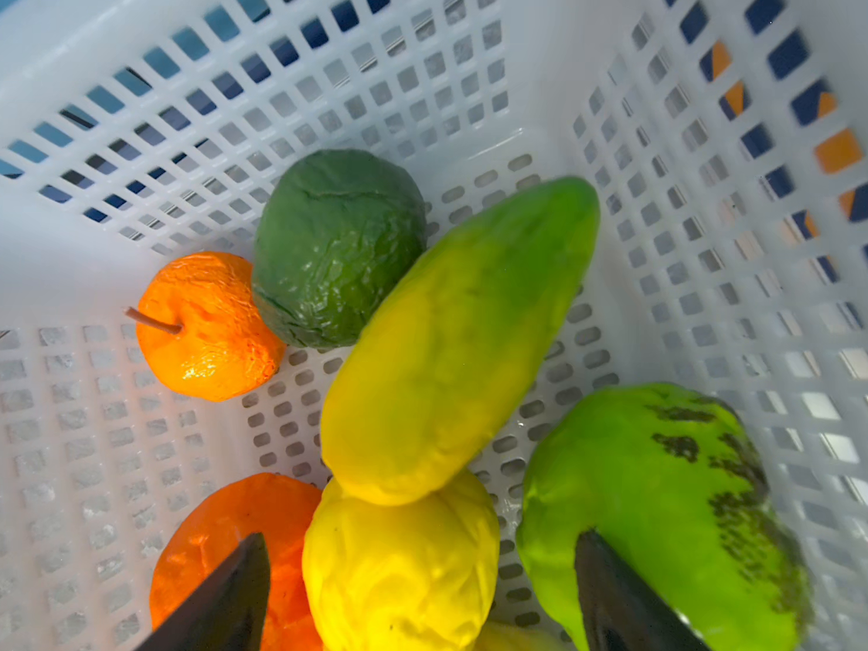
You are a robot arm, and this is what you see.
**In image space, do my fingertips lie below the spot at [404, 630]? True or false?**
False.

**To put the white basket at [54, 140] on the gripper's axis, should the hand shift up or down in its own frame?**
To aim directly at the white basket at [54, 140], the end effector must shift, in its own frame, up.

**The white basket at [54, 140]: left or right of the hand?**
Left.

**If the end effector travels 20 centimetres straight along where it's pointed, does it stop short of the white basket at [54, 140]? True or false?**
False

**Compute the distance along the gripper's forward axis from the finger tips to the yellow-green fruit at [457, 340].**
About 2.3 centimetres, forward only.

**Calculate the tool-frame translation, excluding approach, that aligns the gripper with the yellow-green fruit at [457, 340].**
Move the gripper 1.0 centimetres right and 4.2 centimetres up.

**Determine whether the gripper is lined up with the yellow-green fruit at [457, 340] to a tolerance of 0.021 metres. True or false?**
False

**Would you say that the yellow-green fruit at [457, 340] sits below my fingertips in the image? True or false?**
False.

